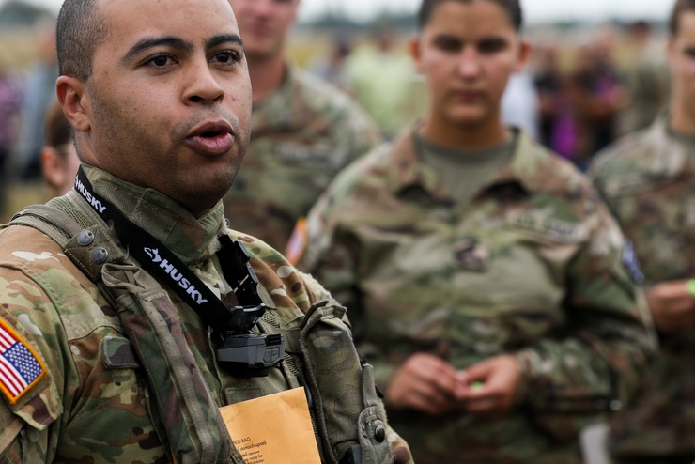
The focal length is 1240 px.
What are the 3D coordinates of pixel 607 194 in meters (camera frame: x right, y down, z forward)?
(1.18, -0.17, 5.59)

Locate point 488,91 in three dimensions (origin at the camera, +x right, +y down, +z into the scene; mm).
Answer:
(497, -493, 4343)

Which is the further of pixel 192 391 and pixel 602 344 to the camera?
pixel 602 344

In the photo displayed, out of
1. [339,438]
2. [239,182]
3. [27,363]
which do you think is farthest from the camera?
[239,182]

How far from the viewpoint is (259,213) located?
17.2ft

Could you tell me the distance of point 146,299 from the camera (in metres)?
2.11

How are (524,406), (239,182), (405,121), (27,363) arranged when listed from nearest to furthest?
(27,363)
(524,406)
(239,182)
(405,121)

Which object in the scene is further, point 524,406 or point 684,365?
point 684,365

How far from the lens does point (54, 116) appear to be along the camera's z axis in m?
3.95

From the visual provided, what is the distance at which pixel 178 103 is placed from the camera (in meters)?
2.22

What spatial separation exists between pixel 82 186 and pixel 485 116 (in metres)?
2.32

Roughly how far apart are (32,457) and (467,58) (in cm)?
269

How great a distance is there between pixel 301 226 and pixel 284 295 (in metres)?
2.12

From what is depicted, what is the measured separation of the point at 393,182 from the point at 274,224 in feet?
3.25

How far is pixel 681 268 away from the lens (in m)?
5.39

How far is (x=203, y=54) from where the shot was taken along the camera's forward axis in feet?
7.40

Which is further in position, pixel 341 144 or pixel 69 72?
pixel 341 144

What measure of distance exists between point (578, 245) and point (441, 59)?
32.0 inches

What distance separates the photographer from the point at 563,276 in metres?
4.26

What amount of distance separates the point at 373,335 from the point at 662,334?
1.61 meters

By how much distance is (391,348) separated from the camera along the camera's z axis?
14.2ft

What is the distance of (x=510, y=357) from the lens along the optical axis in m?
4.16

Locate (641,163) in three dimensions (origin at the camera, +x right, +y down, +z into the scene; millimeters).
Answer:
(1325, -306, 5550)
